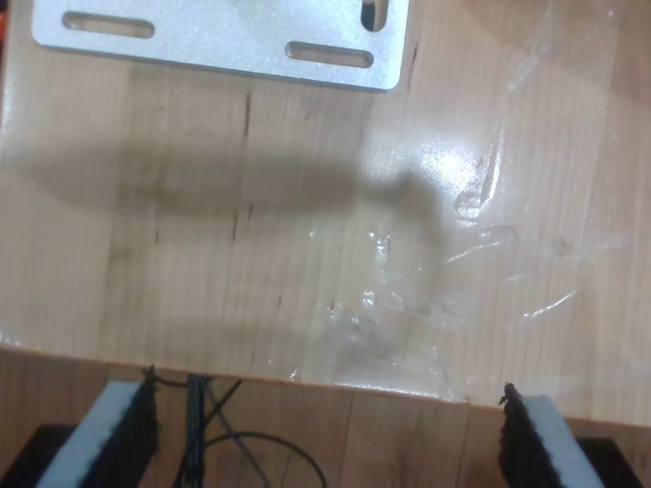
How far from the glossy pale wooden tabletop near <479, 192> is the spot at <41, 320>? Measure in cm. 16.9 centimetres
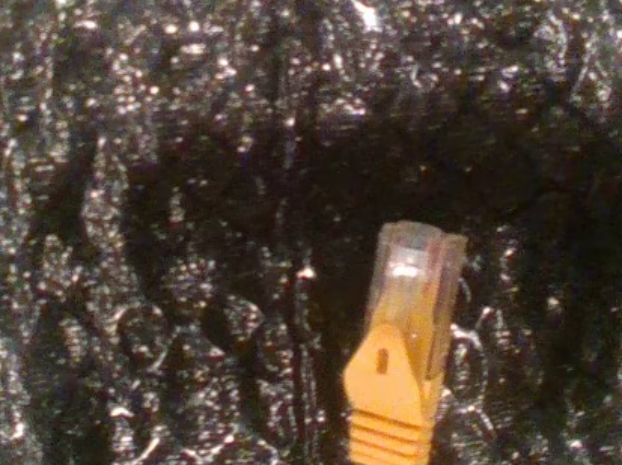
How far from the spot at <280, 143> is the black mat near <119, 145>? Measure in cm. 2.3 centimetres
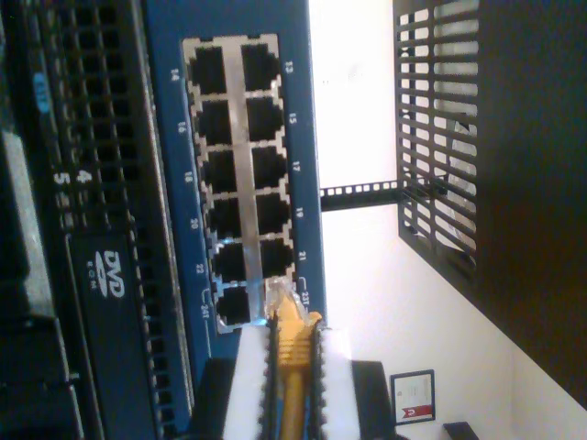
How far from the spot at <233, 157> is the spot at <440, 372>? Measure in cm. 301.9 centimetres
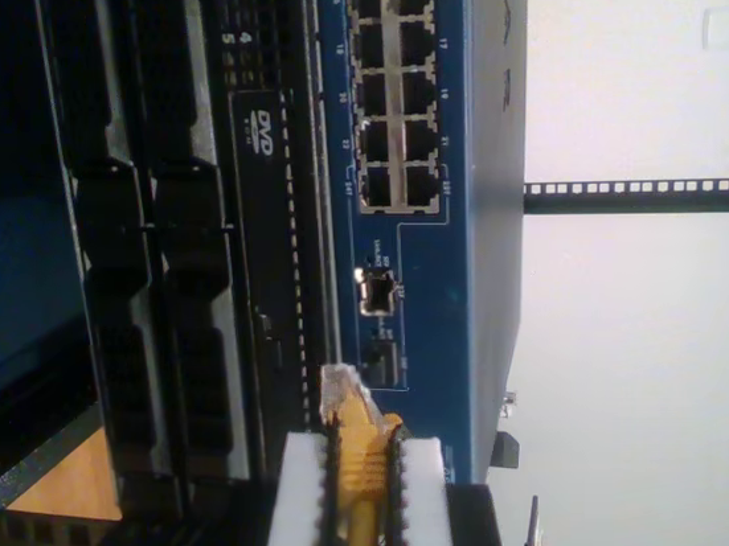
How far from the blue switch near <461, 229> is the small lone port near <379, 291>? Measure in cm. 3.4 centimetres
